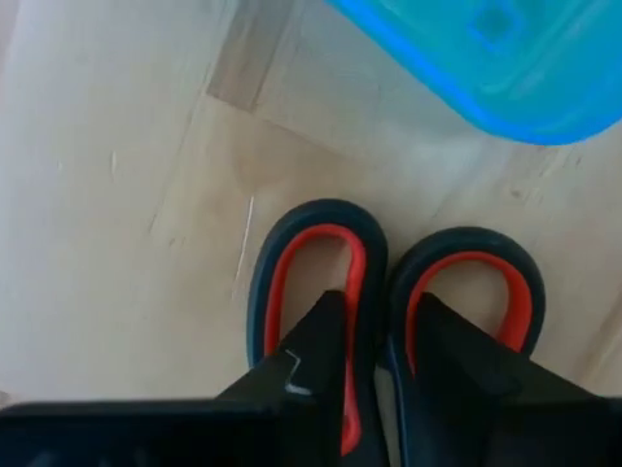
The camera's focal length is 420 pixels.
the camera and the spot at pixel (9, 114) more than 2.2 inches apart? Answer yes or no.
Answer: Yes.
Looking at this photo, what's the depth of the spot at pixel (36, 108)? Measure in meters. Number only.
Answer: 0.079
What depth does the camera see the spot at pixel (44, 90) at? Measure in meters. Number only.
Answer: 0.078
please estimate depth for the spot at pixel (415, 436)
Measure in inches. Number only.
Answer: 3.4
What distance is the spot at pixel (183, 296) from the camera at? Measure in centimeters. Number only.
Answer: 8.6
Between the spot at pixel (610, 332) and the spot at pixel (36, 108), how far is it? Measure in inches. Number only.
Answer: 4.7
